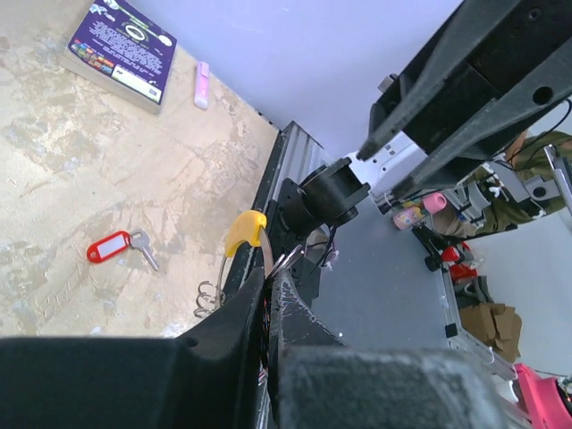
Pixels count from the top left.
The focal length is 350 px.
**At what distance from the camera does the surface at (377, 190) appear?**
874 mm

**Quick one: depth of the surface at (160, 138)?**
501 mm

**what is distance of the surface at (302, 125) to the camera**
788 mm

